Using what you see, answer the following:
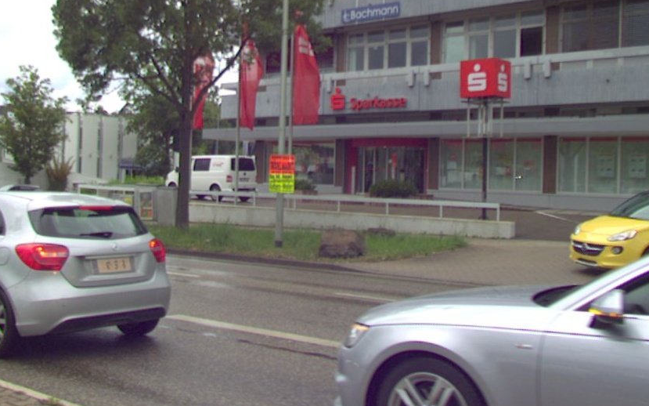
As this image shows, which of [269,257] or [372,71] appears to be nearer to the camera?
[269,257]

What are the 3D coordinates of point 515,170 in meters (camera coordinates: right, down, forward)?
(7.40, -1.25, 31.41)

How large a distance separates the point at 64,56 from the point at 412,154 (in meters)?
23.0

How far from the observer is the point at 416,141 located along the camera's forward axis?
34.1 meters

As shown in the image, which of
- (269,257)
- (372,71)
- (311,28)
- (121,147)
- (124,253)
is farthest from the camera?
(121,147)

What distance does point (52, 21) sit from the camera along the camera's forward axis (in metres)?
20.4

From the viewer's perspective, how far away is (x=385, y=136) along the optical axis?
1294 inches

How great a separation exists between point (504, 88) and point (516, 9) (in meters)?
11.2

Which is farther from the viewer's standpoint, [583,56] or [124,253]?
[583,56]

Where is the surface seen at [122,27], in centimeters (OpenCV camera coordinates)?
(-519, -437, 1951)

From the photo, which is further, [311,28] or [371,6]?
[371,6]

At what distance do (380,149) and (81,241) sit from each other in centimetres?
3069

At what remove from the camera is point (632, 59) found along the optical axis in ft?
94.6

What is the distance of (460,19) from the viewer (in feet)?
108

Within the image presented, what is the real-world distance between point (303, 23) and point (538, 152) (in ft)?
44.6

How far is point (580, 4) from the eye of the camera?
29878 millimetres

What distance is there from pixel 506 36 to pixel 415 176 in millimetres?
7411

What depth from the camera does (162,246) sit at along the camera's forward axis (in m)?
7.45

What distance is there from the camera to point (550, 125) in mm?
28624

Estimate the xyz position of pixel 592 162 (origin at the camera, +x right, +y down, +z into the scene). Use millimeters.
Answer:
(9738, -1472, 29767)

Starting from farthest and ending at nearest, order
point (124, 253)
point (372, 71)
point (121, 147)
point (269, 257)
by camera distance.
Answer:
point (121, 147)
point (372, 71)
point (269, 257)
point (124, 253)

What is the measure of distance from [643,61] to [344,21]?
1235cm

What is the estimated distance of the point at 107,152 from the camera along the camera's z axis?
75.5m
